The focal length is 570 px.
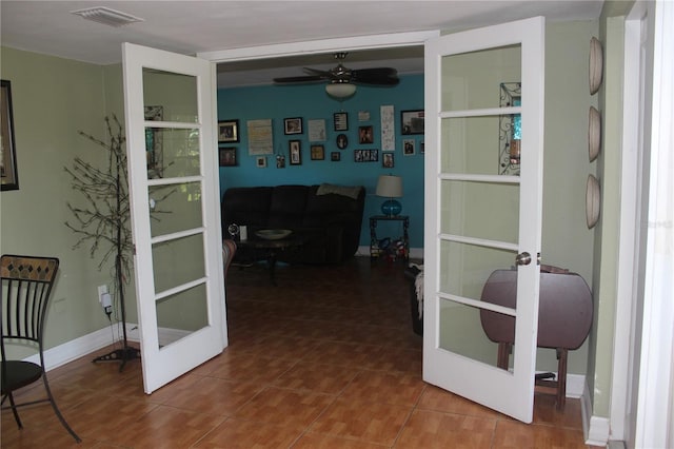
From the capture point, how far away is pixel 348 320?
5.09 m

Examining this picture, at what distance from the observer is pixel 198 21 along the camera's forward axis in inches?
127

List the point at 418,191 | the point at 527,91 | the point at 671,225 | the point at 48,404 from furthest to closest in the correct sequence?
the point at 418,191 → the point at 48,404 → the point at 527,91 → the point at 671,225

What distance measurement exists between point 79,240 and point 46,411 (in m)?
1.43

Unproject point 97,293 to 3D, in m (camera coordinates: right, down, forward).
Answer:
(-1.92, 0.55, 4.57)

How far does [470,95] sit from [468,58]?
21cm

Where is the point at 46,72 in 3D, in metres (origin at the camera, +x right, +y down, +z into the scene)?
(-2.08, -1.09, 4.09)

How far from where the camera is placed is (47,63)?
4094 millimetres

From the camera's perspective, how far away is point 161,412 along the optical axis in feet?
11.0

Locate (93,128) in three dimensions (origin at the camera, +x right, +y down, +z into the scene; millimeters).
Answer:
(-1929, -762, 4508)

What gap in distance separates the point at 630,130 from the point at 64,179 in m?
3.76

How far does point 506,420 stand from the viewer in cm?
315

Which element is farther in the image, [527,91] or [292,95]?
[292,95]

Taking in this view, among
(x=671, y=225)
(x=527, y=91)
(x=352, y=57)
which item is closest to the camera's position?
(x=671, y=225)

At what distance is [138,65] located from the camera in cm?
339

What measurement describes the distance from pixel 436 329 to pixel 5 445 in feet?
8.19

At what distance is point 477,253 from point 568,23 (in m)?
1.41

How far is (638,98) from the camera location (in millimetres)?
2684

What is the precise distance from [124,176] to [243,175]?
14.0 feet

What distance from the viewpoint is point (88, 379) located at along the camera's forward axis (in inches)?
153

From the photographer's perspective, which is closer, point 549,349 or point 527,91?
point 527,91

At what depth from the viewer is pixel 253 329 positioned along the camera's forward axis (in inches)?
193

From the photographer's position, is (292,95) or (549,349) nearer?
(549,349)
